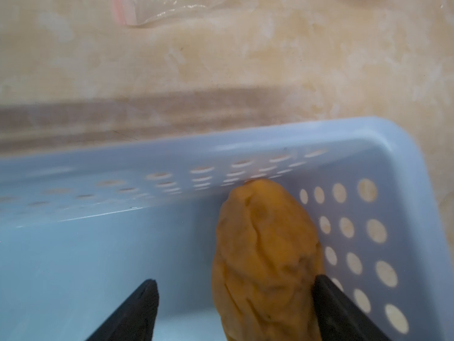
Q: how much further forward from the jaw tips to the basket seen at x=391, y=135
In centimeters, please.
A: 0.5 cm.
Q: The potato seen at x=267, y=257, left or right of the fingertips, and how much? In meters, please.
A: Right: 0.013 m.
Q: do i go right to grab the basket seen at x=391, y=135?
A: Yes.
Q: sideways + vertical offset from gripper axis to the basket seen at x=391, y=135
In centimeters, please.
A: Right: 5.3 cm, then up: 6.8 cm.
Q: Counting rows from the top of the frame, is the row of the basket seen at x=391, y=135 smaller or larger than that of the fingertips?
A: Smaller.
